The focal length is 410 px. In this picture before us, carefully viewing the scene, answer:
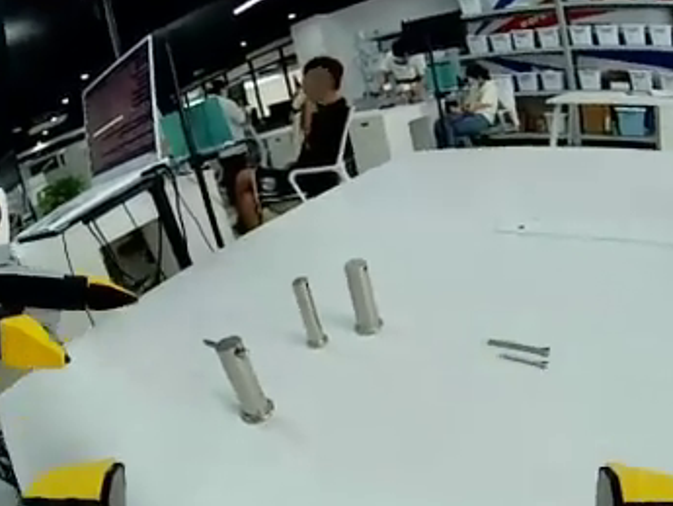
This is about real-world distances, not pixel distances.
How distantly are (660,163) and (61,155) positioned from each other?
6.306m

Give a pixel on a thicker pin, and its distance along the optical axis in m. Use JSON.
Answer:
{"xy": [365, 295], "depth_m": 0.346}

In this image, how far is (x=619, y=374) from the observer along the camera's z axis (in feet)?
0.742

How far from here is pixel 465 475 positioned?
0.196m

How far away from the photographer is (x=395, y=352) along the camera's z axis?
12.71 inches

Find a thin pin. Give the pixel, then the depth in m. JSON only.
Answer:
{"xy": [309, 311], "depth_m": 0.345}

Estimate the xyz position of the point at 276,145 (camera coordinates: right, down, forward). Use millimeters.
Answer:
(-637, -1145, 4254)

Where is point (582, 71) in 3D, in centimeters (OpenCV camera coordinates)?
(301.3, -232.1, 411.0)

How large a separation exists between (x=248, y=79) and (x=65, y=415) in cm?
640.0

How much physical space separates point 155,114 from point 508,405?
699mm

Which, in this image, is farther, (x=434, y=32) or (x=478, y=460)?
(x=434, y=32)

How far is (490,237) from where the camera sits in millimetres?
490

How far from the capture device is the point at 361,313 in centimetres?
35.2

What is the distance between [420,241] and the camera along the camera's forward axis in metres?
0.531

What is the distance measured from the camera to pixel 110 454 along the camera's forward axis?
26.9cm

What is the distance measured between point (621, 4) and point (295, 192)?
457.8 cm

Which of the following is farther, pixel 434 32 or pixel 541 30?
pixel 541 30

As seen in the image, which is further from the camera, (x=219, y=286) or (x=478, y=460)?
(x=219, y=286)

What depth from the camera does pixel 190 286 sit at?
1.900 feet
